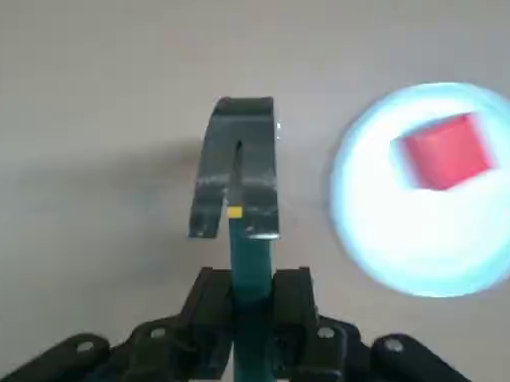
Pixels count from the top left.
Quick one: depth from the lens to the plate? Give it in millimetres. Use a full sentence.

Relative to the camera, the plate sits at a depth of 344 millimetres.

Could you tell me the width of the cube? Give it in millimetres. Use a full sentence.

A grasp on the cube requires a jaw opening of about 60 millimetres.

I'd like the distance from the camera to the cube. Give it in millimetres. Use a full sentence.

The range from the camera to the cube is 300 millimetres.

